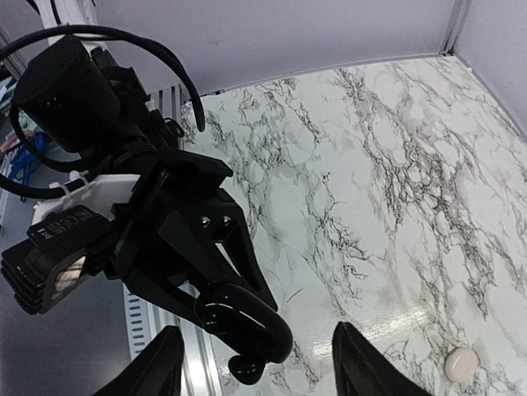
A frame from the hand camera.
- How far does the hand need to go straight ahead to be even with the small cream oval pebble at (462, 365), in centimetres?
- around 7.1 centimetres
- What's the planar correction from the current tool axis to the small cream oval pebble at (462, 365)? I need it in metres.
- right by 0.267 metres and down by 0.222 metres
